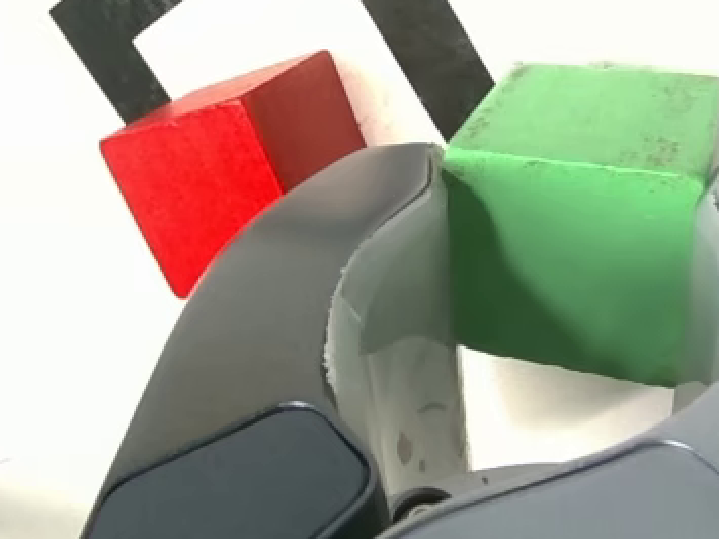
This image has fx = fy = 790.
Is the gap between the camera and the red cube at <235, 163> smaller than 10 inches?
Yes.

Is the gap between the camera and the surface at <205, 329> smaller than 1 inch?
No.

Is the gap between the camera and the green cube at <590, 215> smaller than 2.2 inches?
No.

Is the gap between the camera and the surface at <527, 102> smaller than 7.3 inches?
Yes.

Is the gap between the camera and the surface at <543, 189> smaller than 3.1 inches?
No.

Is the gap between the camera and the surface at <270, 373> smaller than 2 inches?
No.

